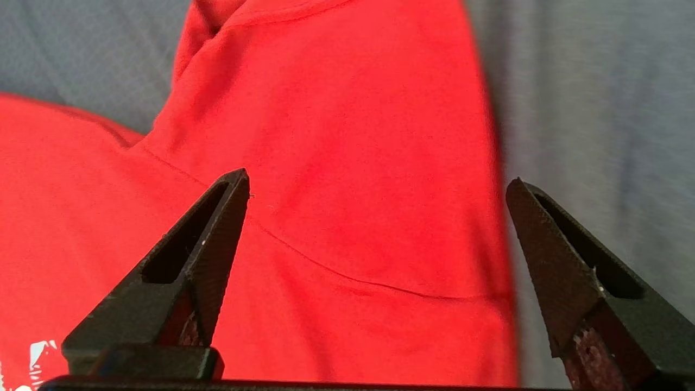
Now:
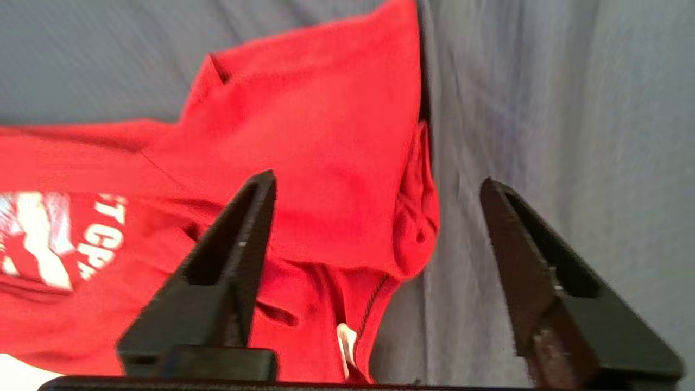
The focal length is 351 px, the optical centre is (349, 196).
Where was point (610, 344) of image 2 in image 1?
on the gripper
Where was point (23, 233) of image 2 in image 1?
out of view
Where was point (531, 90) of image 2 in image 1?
out of view
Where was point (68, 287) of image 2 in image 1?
out of view
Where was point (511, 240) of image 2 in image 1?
on the gripper
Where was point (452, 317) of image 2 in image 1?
out of view
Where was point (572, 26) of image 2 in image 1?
out of view
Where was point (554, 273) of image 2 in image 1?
on the gripper
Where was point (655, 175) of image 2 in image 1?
out of view
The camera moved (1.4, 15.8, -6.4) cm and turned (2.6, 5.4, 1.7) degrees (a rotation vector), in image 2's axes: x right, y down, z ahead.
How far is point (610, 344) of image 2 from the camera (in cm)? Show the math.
In image 1: it moves with the camera, so can't triangulate
Depth ~ 6.2 cm
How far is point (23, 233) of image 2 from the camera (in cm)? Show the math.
In image 1: out of view, so can't triangulate
Depth ~ 26.3 cm
